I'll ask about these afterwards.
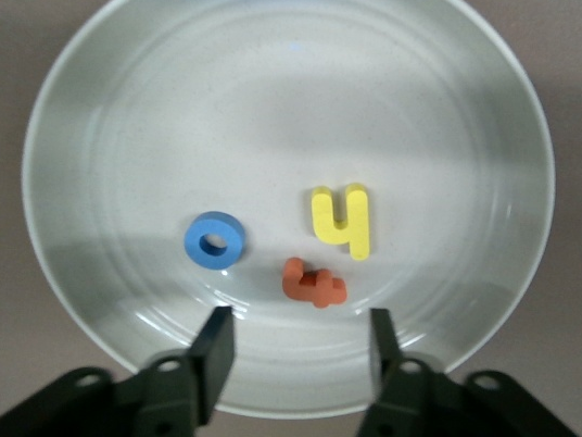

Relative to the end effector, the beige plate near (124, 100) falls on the left.
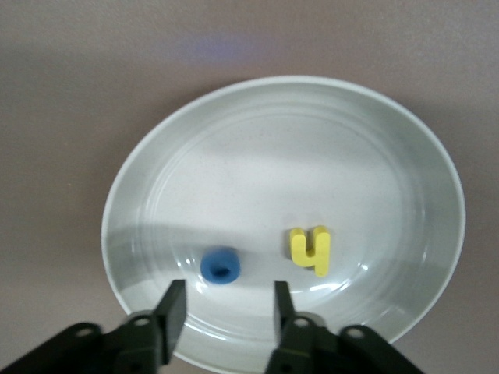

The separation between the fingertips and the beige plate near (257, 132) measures 9.0 centimetres.
